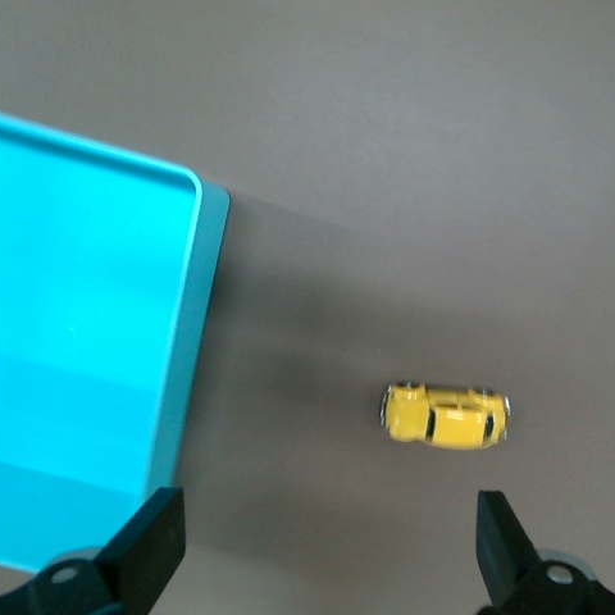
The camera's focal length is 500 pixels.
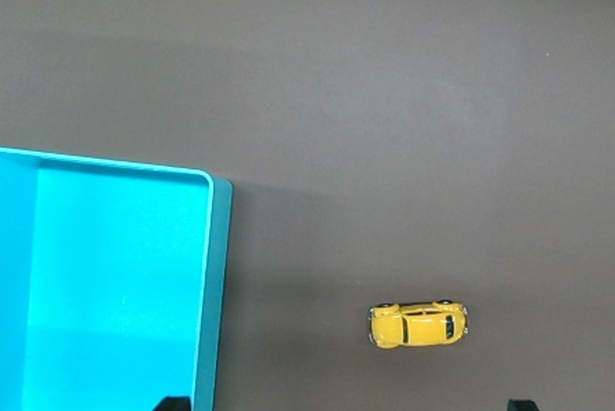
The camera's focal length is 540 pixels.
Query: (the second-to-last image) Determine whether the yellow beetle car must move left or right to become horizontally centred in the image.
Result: Left.
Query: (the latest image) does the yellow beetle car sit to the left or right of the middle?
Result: Right.
